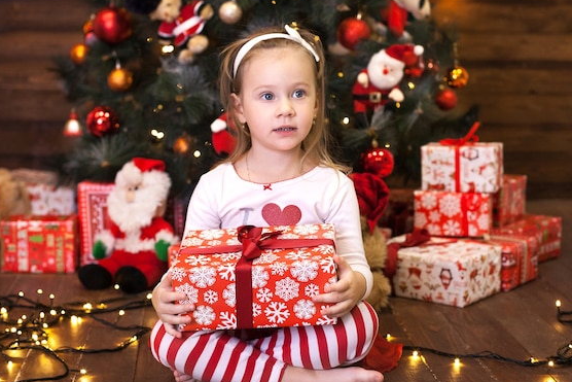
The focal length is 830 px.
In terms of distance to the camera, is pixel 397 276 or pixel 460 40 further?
pixel 460 40

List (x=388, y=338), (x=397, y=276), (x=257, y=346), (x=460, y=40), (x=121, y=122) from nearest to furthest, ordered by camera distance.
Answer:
(x=257, y=346) < (x=388, y=338) < (x=397, y=276) < (x=121, y=122) < (x=460, y=40)

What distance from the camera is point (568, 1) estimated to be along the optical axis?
3.66 m

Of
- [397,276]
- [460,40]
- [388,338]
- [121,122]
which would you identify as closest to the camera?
[388,338]

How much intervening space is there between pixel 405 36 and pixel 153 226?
1.05 meters

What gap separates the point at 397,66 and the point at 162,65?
0.82 metres

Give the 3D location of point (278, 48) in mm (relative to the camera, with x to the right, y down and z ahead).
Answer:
(-16, -300, 1759)

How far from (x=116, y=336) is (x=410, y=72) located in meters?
1.31

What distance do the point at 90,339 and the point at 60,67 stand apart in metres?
1.43

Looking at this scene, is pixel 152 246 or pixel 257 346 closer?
pixel 257 346

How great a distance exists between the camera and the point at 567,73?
3734 millimetres

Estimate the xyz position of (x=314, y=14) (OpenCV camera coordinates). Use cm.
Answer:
(9, -55, 259)

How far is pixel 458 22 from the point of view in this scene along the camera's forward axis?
3620mm

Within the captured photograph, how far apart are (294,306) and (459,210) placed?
3.70 feet

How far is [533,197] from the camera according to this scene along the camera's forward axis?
12.6ft

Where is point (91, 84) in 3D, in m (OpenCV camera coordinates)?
(-0.76, -0.41, 3.23)

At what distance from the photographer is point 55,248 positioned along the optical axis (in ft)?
8.87

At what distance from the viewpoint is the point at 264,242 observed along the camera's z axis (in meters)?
1.60

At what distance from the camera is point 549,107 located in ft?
12.3

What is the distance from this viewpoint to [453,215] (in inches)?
101

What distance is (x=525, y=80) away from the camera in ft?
12.2

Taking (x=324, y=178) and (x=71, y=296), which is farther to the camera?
(x=71, y=296)

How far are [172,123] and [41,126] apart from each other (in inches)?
44.4
